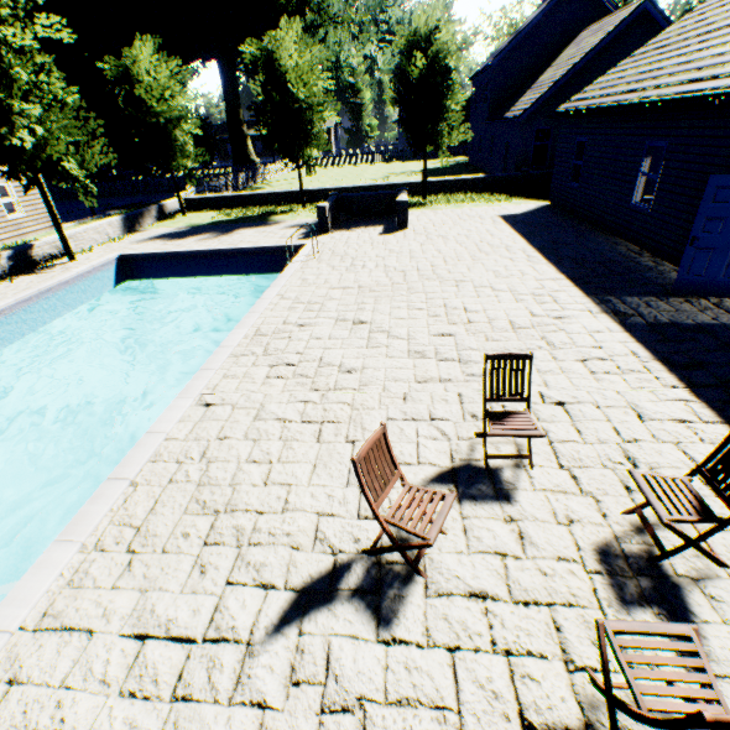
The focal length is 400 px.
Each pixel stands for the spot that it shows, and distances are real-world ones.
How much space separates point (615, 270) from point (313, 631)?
33.8 ft

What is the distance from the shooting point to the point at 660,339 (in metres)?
6.67

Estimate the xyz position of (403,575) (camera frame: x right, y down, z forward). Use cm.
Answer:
(33, 183, 342)

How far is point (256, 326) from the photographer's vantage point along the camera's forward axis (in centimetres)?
834

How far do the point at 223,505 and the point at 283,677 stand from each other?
1847 millimetres

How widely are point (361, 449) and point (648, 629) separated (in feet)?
7.06

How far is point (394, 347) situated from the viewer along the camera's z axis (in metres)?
7.09

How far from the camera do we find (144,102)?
64.7 ft

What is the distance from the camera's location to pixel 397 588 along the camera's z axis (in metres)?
3.32

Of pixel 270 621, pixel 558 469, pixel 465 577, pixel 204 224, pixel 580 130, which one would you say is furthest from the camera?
pixel 204 224

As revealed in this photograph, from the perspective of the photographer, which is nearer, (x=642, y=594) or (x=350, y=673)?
(x=350, y=673)

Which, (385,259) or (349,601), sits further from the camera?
(385,259)

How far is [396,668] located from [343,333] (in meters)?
5.69

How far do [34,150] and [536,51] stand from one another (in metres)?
31.7

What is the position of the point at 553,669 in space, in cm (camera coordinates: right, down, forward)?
(132, 214, 276)

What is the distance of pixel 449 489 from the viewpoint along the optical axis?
4.21 metres

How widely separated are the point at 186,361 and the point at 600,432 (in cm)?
1097

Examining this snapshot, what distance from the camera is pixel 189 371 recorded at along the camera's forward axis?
37.0ft

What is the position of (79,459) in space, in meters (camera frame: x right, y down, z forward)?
(-5.69, 1.89, 7.77)

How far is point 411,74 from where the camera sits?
674 inches

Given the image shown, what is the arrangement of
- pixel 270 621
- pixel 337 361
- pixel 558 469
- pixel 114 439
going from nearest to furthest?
pixel 270 621 → pixel 558 469 → pixel 337 361 → pixel 114 439

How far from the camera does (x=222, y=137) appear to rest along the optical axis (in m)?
66.2
